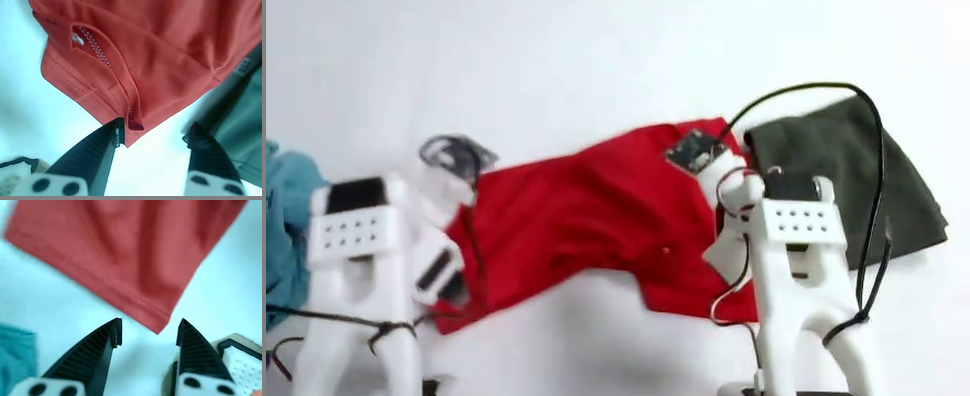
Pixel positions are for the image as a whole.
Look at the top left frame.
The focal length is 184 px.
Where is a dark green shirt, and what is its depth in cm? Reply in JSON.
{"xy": [241, 130], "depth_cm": 14.9}
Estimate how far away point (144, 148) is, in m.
0.19
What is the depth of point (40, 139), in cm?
18.2
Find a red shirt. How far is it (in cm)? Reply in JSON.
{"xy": [155, 61], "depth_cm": 14.3}
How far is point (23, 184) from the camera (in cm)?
7.1
